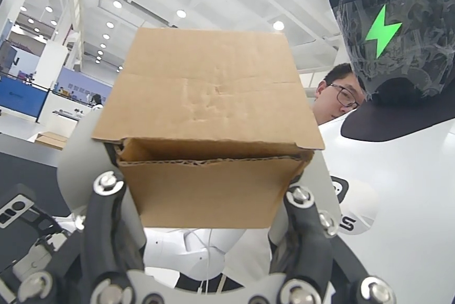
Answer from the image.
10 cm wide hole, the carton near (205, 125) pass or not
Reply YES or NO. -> YES.
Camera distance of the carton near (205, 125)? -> Around 9.6 cm.
